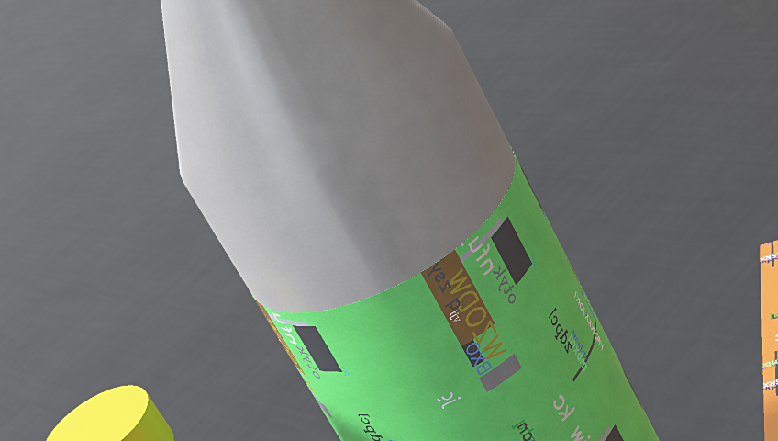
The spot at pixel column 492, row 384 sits 422 millimeters from the camera.
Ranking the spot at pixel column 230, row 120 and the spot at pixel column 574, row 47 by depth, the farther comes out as the spot at pixel column 574, row 47.
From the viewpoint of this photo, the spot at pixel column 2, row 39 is 1361 millimeters away.
